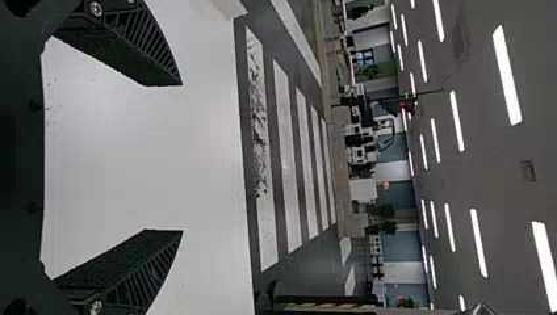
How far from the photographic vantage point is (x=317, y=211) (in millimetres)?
4571

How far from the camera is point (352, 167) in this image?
9724 millimetres

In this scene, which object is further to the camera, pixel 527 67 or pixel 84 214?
pixel 527 67

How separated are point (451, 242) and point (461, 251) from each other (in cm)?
82.1

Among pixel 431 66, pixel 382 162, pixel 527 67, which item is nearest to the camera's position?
pixel 527 67

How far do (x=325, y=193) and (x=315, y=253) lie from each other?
1464 mm

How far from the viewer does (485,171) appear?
15.157 feet

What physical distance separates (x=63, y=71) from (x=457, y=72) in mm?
6438

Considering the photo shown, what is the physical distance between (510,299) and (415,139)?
771.1 cm

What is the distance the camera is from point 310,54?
5788 millimetres

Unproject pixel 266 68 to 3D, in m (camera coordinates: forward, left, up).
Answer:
(3.099, 0.184, 0.951)

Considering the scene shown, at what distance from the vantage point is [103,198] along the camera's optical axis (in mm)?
298

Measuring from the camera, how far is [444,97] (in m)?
6.495

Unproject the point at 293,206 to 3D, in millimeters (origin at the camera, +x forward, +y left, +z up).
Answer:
(3424, -127, -605)

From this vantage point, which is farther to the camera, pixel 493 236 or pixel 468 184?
pixel 468 184

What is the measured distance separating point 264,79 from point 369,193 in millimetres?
6509

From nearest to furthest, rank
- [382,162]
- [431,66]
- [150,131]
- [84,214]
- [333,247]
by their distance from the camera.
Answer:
1. [84,214]
2. [150,131]
3. [333,247]
4. [431,66]
5. [382,162]

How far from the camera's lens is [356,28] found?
45.331ft

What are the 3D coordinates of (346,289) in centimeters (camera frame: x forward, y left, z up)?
(643.2, -142.9, -302.0)

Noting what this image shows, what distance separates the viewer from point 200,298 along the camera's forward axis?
16.64 inches

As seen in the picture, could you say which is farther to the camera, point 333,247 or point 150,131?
point 333,247

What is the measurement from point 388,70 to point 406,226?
7393 millimetres

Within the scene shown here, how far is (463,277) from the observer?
265.82 inches
